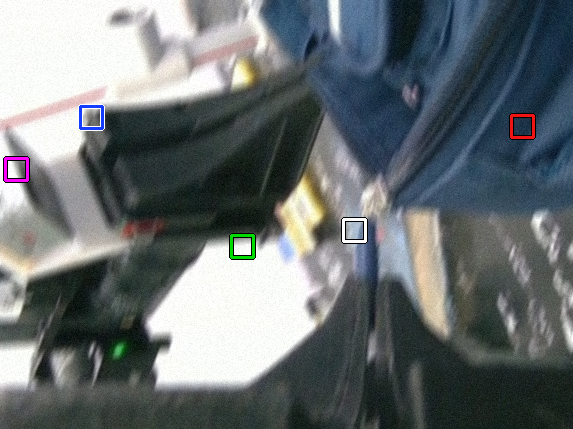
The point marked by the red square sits 136 millimeters from the camera.
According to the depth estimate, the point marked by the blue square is 298 millimeters from the camera.
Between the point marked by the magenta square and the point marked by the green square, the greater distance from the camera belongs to the point marked by the green square.
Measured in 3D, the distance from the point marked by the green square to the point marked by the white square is 321 millimeters.
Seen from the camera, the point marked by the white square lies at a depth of 614 millimeters.
